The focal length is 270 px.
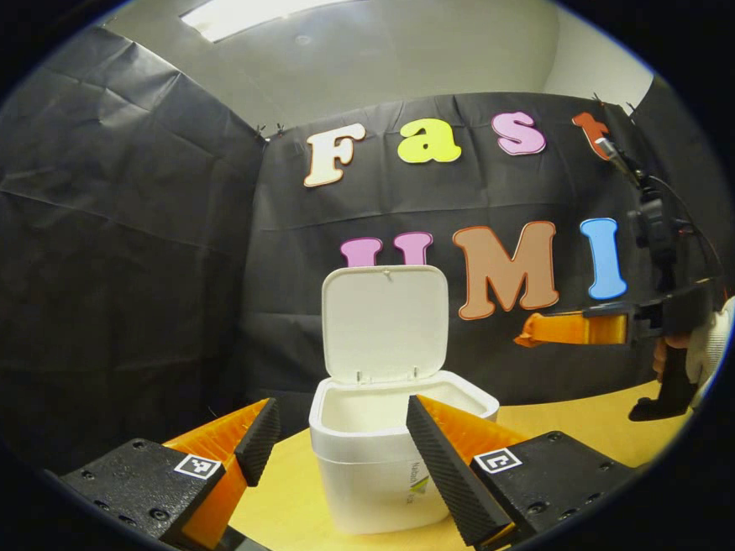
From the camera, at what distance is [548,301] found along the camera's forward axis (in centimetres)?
64.5

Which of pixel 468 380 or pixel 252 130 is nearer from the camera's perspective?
pixel 468 380

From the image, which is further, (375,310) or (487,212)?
(487,212)

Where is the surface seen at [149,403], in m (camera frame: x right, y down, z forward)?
(-0.559, 0.392, 0.440)

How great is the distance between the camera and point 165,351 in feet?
1.758

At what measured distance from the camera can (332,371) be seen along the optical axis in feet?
1.179

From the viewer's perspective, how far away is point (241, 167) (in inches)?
34.22

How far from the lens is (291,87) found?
5.167ft

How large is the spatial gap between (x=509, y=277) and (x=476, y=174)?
1.208ft

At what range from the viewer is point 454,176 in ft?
2.463

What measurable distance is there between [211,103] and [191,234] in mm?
575

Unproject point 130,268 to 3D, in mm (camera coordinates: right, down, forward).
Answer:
(-556, -18, 443)

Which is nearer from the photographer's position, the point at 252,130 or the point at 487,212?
the point at 487,212

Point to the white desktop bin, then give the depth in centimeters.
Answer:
(382, 472), 19.4 centimeters

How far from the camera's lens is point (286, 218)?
92.8cm

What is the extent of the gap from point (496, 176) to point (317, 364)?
913mm

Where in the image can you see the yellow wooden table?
(559, 422)

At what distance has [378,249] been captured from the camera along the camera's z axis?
80.1 cm

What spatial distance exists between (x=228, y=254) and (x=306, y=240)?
0.923 ft
